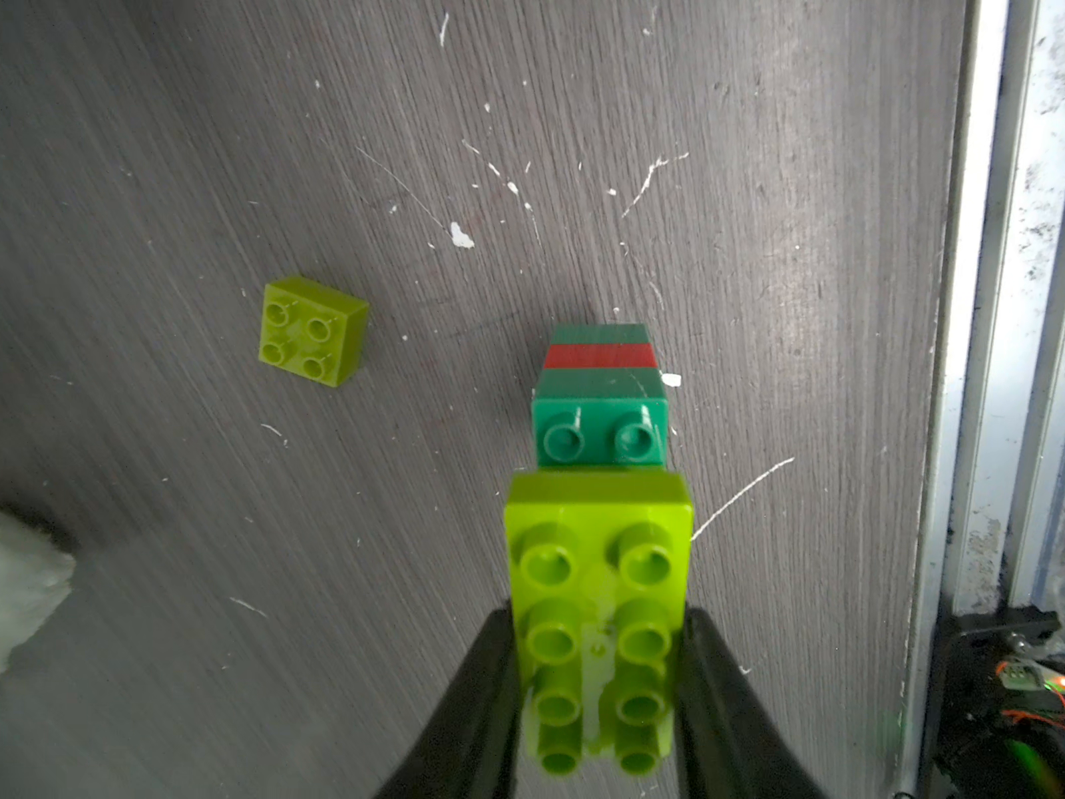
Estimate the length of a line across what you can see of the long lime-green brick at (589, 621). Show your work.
Physical size ≈ 2.9 cm
Edges: (514, 621), (681, 621)
Size in the image = 681 - 514 = 167 px
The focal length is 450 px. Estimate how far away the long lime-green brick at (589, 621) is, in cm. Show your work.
Distance = focal length × physical size / size in the image = 450 × 2.9 / 167 = 7.8 cm
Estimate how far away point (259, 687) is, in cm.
28.1
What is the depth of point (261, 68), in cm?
16.0
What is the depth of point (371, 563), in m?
0.242
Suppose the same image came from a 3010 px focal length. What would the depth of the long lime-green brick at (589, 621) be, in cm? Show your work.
Distance = focal length × physical size / size in the image = 3010 × 2.9 / 167 = 52.3 cm
